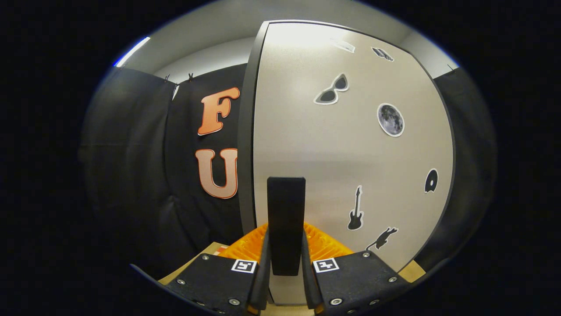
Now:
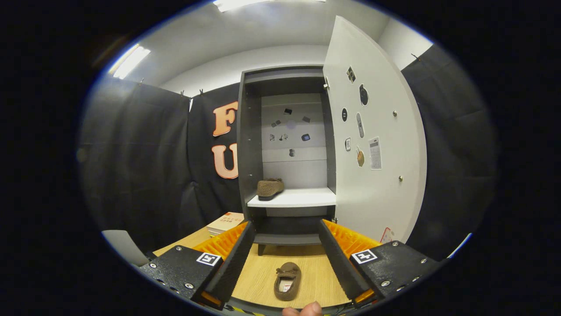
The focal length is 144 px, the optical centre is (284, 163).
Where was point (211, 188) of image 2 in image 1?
[197, 206]
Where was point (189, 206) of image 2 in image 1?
[170, 224]
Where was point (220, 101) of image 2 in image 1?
[214, 88]
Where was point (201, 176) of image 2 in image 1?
[182, 189]
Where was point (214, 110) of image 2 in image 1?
[203, 99]
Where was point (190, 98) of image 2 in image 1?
[176, 84]
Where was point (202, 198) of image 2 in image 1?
[185, 215]
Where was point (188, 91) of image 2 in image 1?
[174, 76]
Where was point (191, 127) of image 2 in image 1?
[172, 123]
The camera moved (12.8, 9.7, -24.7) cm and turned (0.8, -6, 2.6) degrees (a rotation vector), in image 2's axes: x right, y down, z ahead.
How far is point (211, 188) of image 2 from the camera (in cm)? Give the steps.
Same point in image 1: (197, 206)
Lens distortion: too large to triangulate
Depth: about 102.6 cm
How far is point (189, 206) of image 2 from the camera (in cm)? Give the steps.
Same point in image 1: (170, 224)
Lens distortion: too large to triangulate
Depth: about 93.1 cm
